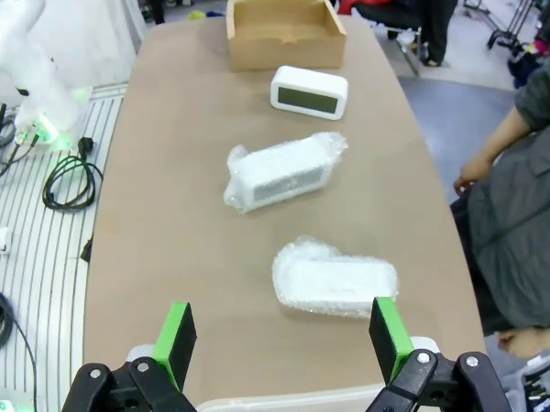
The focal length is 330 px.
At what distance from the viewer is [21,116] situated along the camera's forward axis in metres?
0.669

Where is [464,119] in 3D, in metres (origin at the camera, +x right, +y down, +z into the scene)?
(1.282, -0.594, 1.961)

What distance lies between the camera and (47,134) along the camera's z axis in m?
0.712

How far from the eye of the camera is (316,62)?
672mm

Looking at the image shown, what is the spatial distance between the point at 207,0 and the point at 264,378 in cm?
294.9

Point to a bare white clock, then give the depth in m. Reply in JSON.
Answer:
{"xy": [309, 92], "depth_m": 0.561}

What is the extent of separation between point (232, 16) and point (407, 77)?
185.2 centimetres

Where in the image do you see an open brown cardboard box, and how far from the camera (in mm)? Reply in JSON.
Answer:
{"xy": [285, 28], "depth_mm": 760}

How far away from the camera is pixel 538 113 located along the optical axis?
47.6 cm

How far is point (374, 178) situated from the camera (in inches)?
21.60

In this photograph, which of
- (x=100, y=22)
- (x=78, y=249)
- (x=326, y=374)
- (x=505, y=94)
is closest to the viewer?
(x=326, y=374)

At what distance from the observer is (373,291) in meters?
0.374

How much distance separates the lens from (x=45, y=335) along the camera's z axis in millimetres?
520

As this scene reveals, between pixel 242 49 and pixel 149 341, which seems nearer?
pixel 149 341

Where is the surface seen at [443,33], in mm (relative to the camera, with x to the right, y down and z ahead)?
(1202, -1246, 1955)

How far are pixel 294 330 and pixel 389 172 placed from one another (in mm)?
311

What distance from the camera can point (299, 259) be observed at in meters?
0.388

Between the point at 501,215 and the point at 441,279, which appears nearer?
the point at 441,279

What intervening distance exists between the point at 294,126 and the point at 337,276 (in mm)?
318
